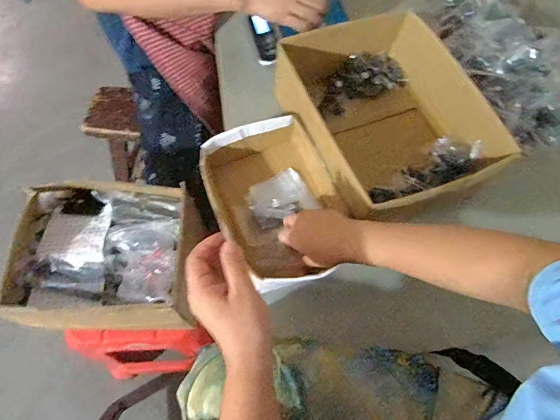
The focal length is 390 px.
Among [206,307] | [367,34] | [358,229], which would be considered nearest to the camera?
[206,307]

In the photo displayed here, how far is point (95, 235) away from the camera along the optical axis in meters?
0.75

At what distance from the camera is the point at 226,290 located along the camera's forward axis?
0.35m

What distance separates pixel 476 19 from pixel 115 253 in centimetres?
83.8

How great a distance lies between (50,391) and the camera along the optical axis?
1877 millimetres

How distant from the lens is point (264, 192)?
63.5 cm

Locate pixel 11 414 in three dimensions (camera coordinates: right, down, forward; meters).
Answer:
(-1.191, 0.906, 1.713)

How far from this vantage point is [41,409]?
179.9cm

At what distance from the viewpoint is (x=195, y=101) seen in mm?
860

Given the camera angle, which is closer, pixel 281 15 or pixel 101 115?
pixel 281 15

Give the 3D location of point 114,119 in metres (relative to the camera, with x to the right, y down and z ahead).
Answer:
(-0.475, -0.259, 1.109)

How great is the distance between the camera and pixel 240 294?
350 mm

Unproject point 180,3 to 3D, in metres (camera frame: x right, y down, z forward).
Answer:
(-0.160, -0.335, 0.624)

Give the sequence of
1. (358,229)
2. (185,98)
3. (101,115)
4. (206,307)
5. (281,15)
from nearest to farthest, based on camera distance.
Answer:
(206,307)
(358,229)
(281,15)
(185,98)
(101,115)

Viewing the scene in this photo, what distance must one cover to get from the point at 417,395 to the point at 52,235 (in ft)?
2.35

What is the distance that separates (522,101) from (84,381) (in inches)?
88.73

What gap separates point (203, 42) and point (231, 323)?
0.64 m

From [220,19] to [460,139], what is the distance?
0.51 meters

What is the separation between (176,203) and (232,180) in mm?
191

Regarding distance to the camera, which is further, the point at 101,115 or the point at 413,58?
the point at 101,115

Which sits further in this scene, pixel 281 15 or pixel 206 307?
pixel 281 15

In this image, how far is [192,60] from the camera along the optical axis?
0.81m

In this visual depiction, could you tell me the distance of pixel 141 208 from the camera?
0.77 m
